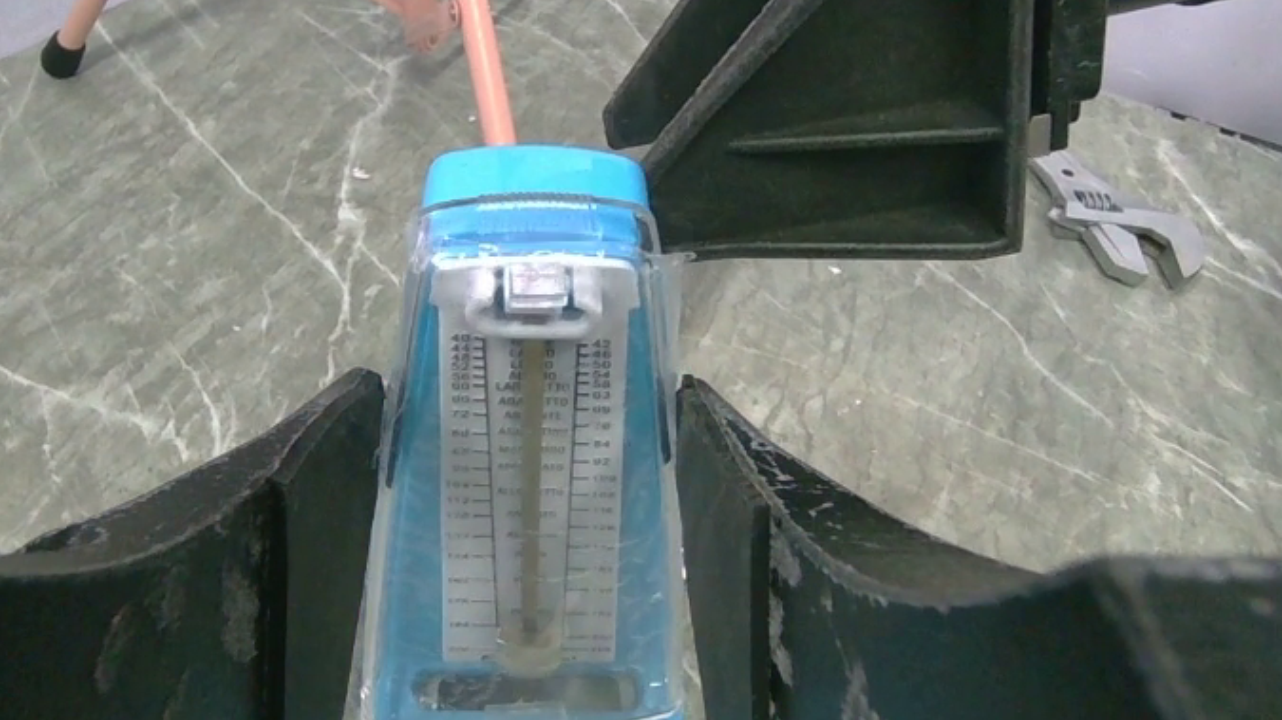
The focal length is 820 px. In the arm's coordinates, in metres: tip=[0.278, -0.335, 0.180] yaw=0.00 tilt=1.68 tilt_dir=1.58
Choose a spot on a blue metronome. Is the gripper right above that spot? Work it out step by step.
Blue metronome: at (521, 595)
Spot straight below the gripper: (534, 388)
Error right in the image ≈ 0.000 m
Error up in the image ≈ -0.037 m
Image right, in the arm's axes = (cos(yaw), sin(yaw)) = (cos(0.00), sin(0.00)) = (1.000, 0.000)
Image up, in the arm's axes = (-sin(yaw), cos(yaw)) = (0.000, 1.000)
Move = error right × image right + error up × image up = 0.000 × (1.000, 0.000) + (-0.037) × (0.000, 1.000) = (0.000, -0.037) m
Target = tip + move = (0.278, -0.335) + (0.000, -0.037) = (0.278, -0.372) m
Length of the move = √(0.000² + (-0.037)²) = 0.037 m
Lined up (within 0.02 m)? 0.037 ≥ 0.02, so no
